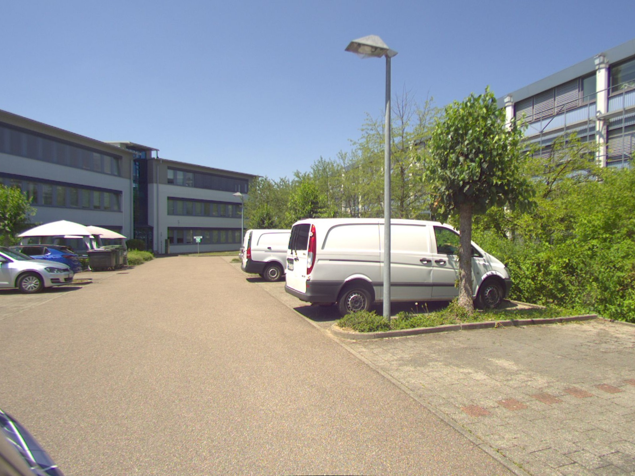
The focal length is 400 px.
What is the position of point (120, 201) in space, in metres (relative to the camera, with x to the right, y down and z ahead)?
(-18.52, -3.32, 37.94)

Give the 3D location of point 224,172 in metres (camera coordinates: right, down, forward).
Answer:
(-11.55, -7.91, 49.74)

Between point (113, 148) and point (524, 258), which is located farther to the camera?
point (113, 148)

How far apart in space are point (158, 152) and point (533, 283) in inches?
1608

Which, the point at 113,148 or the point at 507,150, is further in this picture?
the point at 113,148

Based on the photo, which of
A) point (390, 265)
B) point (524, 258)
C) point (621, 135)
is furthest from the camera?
point (621, 135)

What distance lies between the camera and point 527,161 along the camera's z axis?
6295 mm

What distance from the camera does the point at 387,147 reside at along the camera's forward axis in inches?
247

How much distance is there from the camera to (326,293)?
705 centimetres

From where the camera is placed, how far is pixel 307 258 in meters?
7.17

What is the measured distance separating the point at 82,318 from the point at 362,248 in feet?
19.0

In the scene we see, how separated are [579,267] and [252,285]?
9.47 meters

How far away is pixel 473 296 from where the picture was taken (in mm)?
6743

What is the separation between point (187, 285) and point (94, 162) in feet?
86.9

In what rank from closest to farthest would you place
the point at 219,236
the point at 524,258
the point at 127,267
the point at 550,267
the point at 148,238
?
1. the point at 550,267
2. the point at 524,258
3. the point at 127,267
4. the point at 148,238
5. the point at 219,236

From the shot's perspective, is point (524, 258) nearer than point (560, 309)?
No

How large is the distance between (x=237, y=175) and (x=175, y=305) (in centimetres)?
4363

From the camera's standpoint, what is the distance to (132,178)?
3940 cm

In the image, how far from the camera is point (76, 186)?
3248 cm

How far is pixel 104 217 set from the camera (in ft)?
117

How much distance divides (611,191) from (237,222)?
4581cm

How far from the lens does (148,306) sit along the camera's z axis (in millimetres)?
9366

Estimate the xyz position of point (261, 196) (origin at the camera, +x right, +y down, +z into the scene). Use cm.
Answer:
(-591, -432, 4202)
